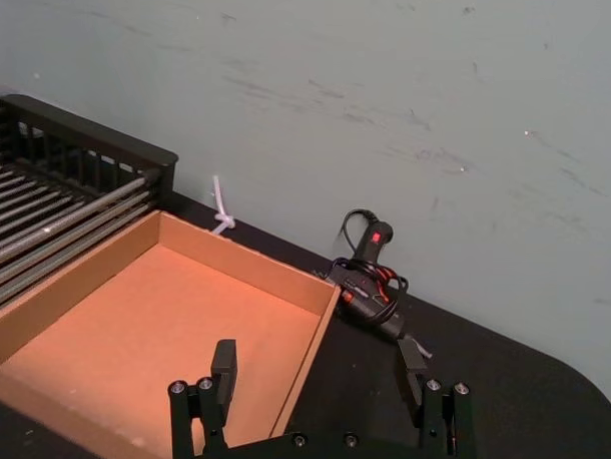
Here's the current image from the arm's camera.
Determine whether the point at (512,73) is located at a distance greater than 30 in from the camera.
No.
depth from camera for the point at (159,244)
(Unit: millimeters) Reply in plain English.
The camera is separated from the point at (159,244) by 411 mm.
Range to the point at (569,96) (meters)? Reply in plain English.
From where the picture was taken, the point at (569,96) is about 0.331 m away.
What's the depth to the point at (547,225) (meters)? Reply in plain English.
Relative to the camera, the point at (547,225) sits at a depth of 0.379 m.
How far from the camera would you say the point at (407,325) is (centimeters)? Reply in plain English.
Along the camera's viewing axis, the point at (407,325) is 40.5 cm out.
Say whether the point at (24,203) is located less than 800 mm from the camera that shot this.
Yes.
